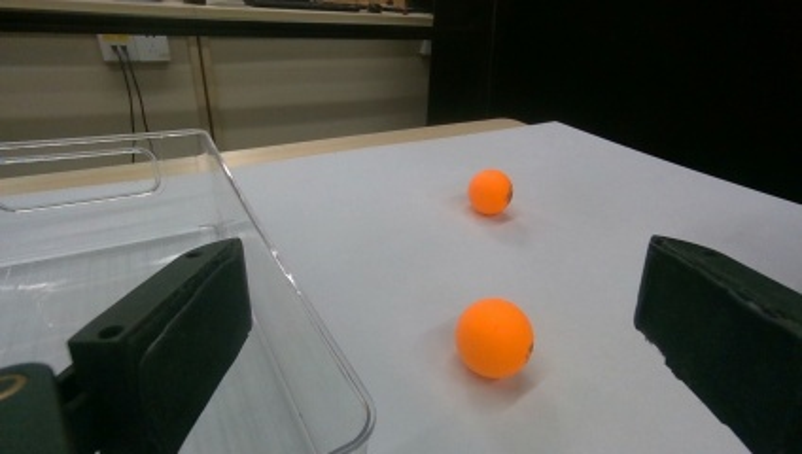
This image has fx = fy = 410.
How wide must the gripper open to fit around the orange ball at column 494, row 326? In mm, please. About 38 millimetres.
